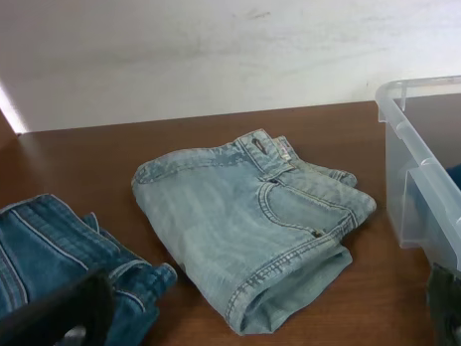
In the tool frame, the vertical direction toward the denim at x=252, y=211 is down.
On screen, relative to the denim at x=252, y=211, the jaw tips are lower.
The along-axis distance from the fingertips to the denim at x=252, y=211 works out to 21.0 centimetres.
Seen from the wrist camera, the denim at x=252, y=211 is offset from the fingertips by 2.0 centimetres to the left.
